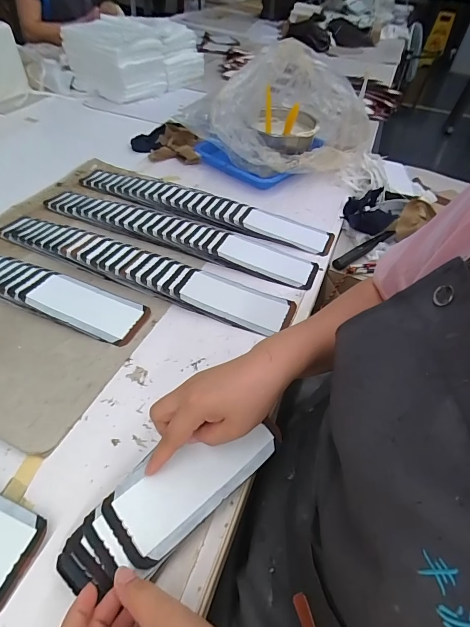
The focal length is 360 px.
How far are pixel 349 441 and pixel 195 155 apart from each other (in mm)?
714

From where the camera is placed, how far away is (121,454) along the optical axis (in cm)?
36.0

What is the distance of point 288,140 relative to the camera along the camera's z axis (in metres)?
0.752

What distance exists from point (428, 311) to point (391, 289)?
12.6 cm

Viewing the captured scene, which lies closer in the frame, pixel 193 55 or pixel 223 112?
pixel 223 112

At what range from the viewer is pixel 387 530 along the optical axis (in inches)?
7.82

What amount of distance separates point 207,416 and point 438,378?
0.569ft

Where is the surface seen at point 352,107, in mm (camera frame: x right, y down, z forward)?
(257, -452, 784)

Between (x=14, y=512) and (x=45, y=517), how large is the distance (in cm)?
2.5

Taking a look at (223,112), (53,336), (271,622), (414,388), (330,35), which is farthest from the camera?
(330,35)

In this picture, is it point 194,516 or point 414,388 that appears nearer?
point 414,388

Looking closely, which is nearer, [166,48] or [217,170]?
[217,170]

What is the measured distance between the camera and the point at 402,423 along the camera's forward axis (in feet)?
0.730

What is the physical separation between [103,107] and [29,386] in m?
0.890

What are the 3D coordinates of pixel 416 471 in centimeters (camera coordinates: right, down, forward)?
(10.2, 8.9, 20.1)

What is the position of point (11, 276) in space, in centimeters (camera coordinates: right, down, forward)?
(-31.5, -5.2, 50.6)

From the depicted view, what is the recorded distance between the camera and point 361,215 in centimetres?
68.0

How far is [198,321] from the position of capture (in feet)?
1.598

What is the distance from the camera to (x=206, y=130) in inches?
30.91

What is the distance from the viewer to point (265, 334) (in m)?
0.475

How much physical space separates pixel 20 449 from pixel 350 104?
86.1cm

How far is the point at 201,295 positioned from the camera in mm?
500

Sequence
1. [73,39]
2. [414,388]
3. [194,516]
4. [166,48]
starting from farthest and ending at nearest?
1. [166,48]
2. [73,39]
3. [194,516]
4. [414,388]
